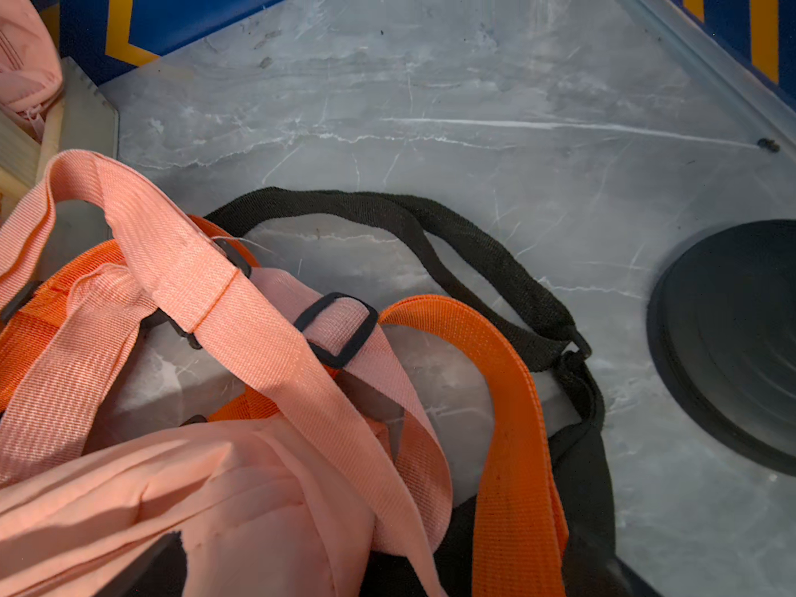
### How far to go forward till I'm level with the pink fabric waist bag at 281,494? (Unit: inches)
1.1 inches

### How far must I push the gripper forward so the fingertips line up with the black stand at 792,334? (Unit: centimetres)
8.6 centimetres

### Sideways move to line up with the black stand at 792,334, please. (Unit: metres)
right: 0.178 metres

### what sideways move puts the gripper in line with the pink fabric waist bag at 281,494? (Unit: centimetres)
left: 3.2 centimetres

